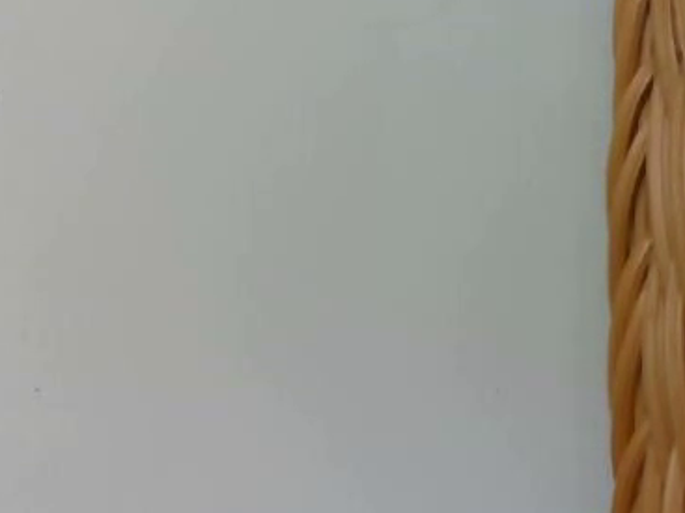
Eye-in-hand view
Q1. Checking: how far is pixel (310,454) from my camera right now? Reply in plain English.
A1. Pixel (310,454) is at a depth of 0.290 m.

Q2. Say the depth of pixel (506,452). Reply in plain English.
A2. The scene depth at pixel (506,452) is 0.309 m.

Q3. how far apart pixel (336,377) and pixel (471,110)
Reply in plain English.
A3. In the real scene, pixel (336,377) and pixel (471,110) are separated by 0.083 m, point to point.

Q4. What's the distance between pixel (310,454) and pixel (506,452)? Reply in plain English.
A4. Pixel (310,454) and pixel (506,452) are 0.056 m apart.

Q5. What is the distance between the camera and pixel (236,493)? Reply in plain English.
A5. The range from the camera to pixel (236,493) is 0.283 m.

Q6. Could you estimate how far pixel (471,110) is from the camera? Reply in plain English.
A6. The estimated depth of pixel (471,110) from the camera is 0.316 m.

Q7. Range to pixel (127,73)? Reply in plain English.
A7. Measured from the camera, pixel (127,73) is 0.284 m away.

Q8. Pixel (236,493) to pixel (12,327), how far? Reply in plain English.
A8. A string stretched from pixel (236,493) to pixel (12,327) would measure 0.066 m.

